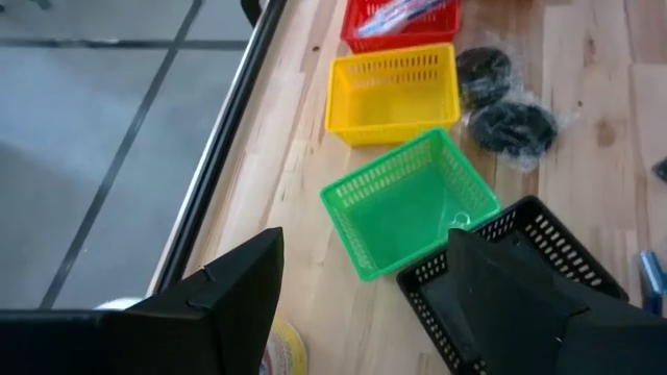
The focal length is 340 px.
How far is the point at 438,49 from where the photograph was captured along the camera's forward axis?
1.339 ft

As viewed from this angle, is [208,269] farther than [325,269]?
No

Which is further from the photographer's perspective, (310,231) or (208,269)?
(310,231)

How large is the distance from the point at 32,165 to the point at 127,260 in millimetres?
1016

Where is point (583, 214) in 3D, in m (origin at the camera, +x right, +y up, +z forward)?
(0.257, -0.024, 0.348)

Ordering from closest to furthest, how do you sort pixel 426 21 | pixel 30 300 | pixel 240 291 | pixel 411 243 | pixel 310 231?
pixel 240 291 < pixel 411 243 < pixel 310 231 < pixel 426 21 < pixel 30 300

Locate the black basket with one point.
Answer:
(521, 261)

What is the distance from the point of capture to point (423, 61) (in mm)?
425

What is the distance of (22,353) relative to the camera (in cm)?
3.5

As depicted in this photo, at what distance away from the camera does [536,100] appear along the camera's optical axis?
16.02 inches

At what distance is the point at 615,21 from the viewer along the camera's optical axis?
0.423 meters

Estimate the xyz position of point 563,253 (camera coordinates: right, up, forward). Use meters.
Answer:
(0.210, -0.058, 0.309)

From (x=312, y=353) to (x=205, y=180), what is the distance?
0.268m

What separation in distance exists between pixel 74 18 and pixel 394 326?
10.398 feet

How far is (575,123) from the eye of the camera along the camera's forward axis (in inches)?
15.21

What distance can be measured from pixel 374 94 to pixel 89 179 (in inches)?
73.25

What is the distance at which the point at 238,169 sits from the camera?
47.9 centimetres

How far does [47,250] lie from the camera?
1.636m
